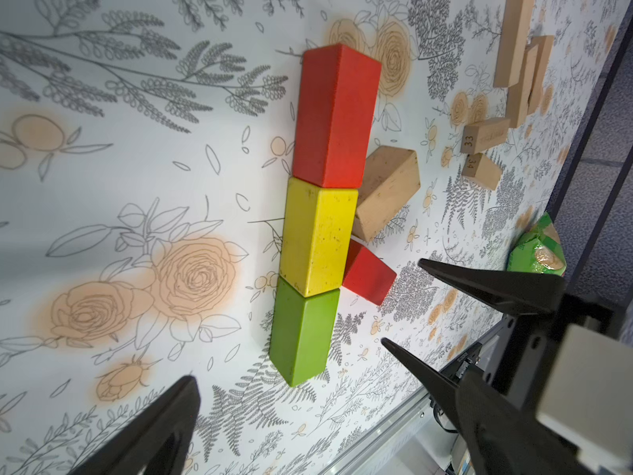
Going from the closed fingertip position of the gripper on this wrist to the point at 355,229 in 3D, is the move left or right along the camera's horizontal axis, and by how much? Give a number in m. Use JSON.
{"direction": "right", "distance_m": 0.022}

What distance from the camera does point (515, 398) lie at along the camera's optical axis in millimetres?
150

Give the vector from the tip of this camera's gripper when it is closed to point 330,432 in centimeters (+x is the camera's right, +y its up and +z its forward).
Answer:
(1.3, -14.8, 19.3)

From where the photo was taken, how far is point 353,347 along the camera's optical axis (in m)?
0.262

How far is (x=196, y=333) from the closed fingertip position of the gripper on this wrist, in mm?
89

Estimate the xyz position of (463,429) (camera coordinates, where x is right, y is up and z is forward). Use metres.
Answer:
(0.048, -0.059, 0.086)

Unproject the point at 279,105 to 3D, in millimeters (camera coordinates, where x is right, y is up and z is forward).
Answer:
(-19, 63, 137)

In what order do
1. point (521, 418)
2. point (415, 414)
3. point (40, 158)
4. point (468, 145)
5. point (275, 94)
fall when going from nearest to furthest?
point (521, 418) → point (40, 158) → point (275, 94) → point (468, 145) → point (415, 414)

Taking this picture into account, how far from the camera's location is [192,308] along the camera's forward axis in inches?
5.70

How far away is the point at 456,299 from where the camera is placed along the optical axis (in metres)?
0.408

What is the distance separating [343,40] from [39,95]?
134 mm

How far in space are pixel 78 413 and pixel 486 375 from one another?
0.799ft

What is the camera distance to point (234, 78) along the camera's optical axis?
0.120 m

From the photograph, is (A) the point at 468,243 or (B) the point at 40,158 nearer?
(B) the point at 40,158

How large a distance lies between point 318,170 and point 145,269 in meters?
0.092

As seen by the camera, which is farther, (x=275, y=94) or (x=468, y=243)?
(x=468, y=243)

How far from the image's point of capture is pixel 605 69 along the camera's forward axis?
1.849ft

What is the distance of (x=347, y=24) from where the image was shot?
0.477ft

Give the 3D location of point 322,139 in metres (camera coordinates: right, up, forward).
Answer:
(0.003, 0.045, 0.130)

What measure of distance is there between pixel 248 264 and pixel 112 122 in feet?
0.283

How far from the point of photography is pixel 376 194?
0.532ft

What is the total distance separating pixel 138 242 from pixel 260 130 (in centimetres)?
7.4

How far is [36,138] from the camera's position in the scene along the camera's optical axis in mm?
91

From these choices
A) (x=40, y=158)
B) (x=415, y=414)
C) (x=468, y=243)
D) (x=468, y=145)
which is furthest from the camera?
(x=415, y=414)

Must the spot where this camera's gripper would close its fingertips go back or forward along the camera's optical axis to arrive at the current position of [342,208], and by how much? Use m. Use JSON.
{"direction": "forward", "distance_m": 0.052}

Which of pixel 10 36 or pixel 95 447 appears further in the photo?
pixel 95 447

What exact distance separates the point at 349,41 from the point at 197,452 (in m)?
0.259
